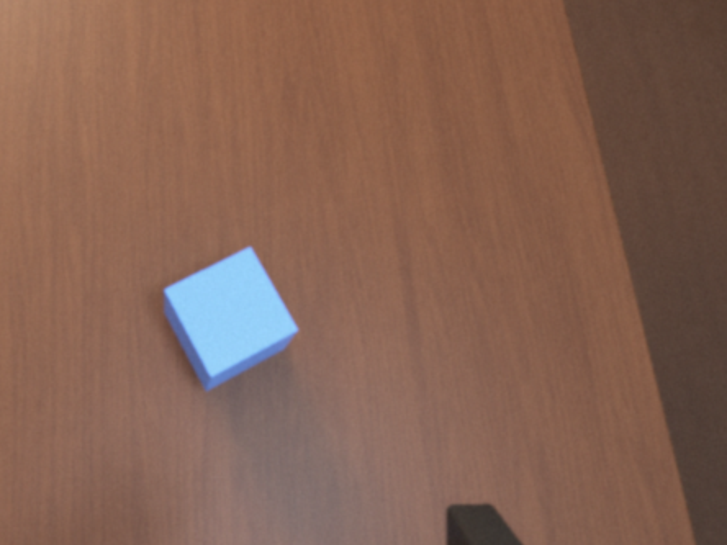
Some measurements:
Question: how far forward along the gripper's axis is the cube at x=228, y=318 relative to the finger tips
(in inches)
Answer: 8.6 in or so.

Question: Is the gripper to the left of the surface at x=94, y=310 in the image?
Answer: No.

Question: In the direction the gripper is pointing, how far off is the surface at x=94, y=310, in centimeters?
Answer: I'd say 25.9 cm.

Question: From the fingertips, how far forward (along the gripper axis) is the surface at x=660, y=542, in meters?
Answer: Roughly 0.246 m ahead of the tips.

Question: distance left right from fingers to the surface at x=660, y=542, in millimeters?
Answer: 221 mm to the right, approximately.

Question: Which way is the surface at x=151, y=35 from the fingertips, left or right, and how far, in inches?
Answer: It's 2.0 in to the left.

